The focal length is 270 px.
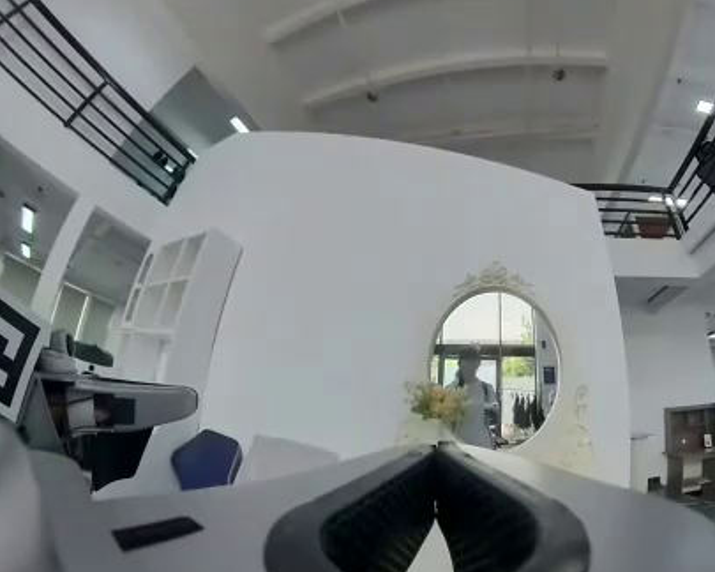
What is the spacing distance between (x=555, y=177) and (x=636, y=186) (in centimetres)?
279.9

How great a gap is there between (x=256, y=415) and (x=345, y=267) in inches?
30.75

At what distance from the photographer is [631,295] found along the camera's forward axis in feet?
7.272

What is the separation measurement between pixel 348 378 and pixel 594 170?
603.3 centimetres

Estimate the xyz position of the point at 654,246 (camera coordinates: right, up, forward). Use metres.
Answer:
(2.888, 0.517, 1.637)

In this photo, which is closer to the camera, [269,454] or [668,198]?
[269,454]

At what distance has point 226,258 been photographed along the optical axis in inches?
64.11

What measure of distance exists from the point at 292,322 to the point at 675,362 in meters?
4.497

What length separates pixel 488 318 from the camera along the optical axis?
2.744 ft

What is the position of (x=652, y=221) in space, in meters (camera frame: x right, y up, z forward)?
(3.283, 0.893, 1.879)

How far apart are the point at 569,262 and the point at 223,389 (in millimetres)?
1679

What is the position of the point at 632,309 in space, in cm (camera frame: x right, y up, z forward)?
(371.3, -23.3, 241.2)

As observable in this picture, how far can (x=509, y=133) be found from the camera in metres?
4.118

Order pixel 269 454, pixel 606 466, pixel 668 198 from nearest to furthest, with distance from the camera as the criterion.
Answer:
pixel 606 466 → pixel 269 454 → pixel 668 198

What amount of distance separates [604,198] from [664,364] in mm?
2409

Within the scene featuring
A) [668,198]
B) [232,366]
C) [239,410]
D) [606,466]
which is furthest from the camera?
[668,198]

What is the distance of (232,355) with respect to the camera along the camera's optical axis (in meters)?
1.375

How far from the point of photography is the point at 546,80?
3.111 meters

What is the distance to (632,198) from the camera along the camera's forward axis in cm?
206.5

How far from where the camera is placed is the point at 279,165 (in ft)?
6.445

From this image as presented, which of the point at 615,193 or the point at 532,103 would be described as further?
the point at 532,103

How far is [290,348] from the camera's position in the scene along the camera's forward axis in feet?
3.923

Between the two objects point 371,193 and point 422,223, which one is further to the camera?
point 371,193
